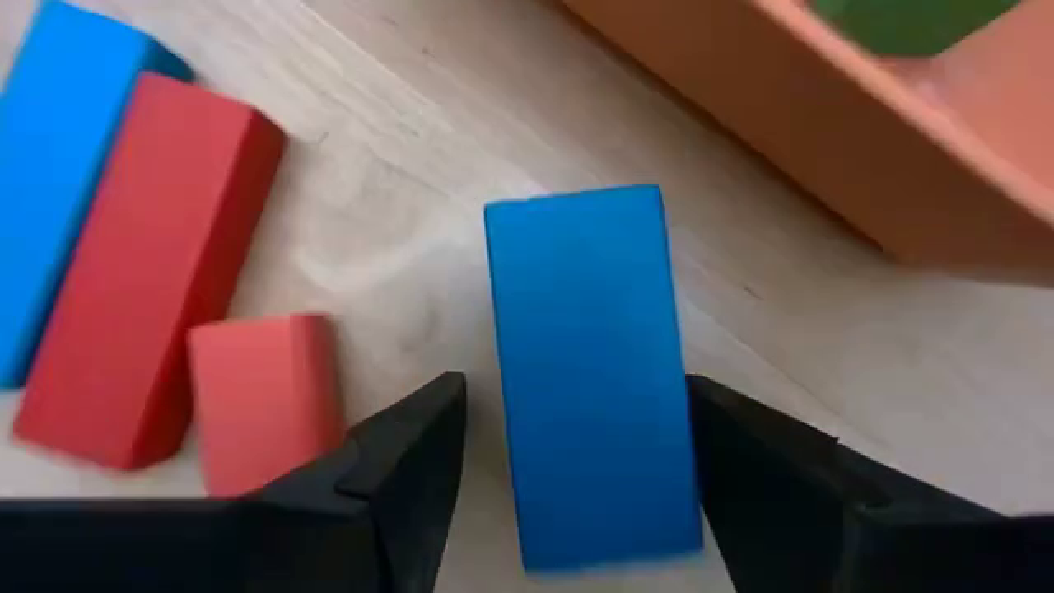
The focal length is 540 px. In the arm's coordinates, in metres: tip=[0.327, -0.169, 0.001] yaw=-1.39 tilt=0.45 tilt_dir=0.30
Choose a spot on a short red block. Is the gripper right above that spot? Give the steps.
Short red block: pixel (264, 396)
Where the gripper would land: (579, 389)
Error right in the image ≈ -0.063 m
Error up in the image ≈ -0.002 m
Image right, in the arm's axes = (cos(yaw), sin(yaw)) = (cos(-1.39), sin(-1.39)) = (0.180, -0.984)
Image up, in the arm's axes = (-sin(yaw), cos(yaw)) = (0.984, 0.180)
Move = error right × image right + error up × image up = -0.063 × (0.180, -0.984) + (-0.002) × (0.984, 0.180) = (-0.013, 0.062) m
New position = tip + move = (0.327, -0.169) + (-0.013, 0.062) = (0.314, -0.107) m
Length of the move = √((-0.013)² + 0.062²) = 0.063 m
Lined up (within 0.02 m)? 0.063 ≥ 0.02, so no
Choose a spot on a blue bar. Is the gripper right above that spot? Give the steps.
Blue bar: pixel (587, 363)
Where the gripper would land: (579, 389)
Error right in the image ≈ 0.001 m
Error up in the image ≈ 0.006 m
Image right, in the arm's axes = (cos(yaw), sin(yaw)) = (cos(-1.39), sin(-1.39)) = (0.180, -0.984)
Image up, in the arm's axes = (-sin(yaw), cos(yaw)) = (0.984, 0.180)
Move = error right × image right + error up × image up = 0.001 × (0.180, -0.984) + 0.006 × (0.984, 0.180) = (0.006, 0.000) m
New position = tip + move = (0.327, -0.169) + (0.006, 0.000) = (0.333, -0.169) m
Length of the move = √(0.006² + 0.000²) = 0.006 m
Lined up (within 0.02 m)? 0.006 < 0.02, so yes
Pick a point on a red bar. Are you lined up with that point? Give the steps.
Red bar: pixel (149, 270)
Where the gripper would land: (579, 389)
Error right in the image ≈ -0.087 m
Error up in the image ≈ 0.024 m
Image right, in the arm's axes = (cos(yaw), sin(yaw)) = (cos(-1.39), sin(-1.39)) = (0.180, -0.984)
Image up, in the arm's axes = (-sin(yaw), cos(yaw)) = (0.984, 0.180)
Move = error right × image right + error up × image up = -0.087 × (0.180, -0.984) + 0.024 × (0.984, 0.180) = (0.008, 0.090) m
New position = tip + move = (0.327, -0.169) + (0.008, 0.090) = (0.335, -0.079) m
Length of the move = √(0.008² + 0.090²) = 0.090 m
Lined up (within 0.02 m)? 0.090 ≥ 0.02, so no
